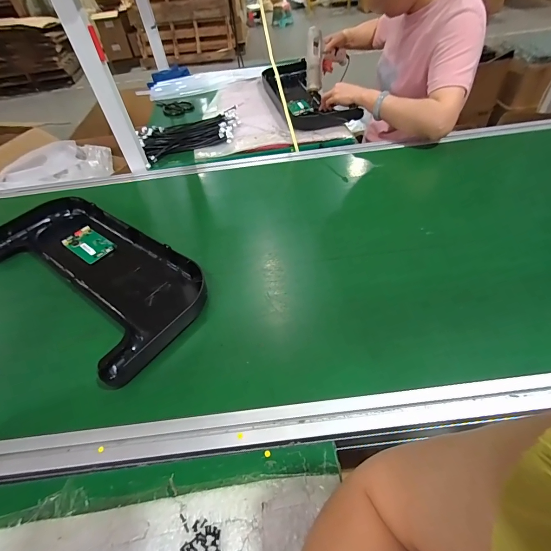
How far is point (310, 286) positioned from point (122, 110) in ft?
1.942

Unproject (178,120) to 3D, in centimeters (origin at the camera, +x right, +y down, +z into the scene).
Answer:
(-31.9, -51.0, 105.4)

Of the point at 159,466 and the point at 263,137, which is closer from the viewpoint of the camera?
the point at 159,466

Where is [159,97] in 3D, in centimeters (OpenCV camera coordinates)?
(-43.3, -66.3, 119.6)

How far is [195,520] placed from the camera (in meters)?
0.325

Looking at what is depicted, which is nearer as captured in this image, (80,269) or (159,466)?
(159,466)

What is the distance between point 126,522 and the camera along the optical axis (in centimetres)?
32.9

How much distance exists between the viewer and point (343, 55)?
1.022 metres

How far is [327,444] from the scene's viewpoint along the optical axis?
0.368 m

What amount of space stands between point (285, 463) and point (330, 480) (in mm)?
50

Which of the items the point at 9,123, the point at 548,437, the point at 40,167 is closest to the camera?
the point at 548,437

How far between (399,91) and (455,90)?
0.201 m

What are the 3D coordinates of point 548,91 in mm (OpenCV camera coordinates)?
(1383, -932, 1625)

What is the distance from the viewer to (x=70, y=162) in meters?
1.489

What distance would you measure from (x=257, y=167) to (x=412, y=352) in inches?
22.79

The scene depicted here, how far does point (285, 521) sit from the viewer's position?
0.317 metres

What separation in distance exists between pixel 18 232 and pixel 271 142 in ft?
2.042

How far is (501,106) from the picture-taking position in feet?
7.009

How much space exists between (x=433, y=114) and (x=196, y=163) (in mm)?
586

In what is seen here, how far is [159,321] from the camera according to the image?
552 mm

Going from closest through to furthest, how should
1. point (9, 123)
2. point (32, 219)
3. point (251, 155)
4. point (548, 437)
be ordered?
point (548, 437), point (32, 219), point (251, 155), point (9, 123)

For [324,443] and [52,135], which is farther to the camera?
[52,135]

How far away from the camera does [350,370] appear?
0.631 m
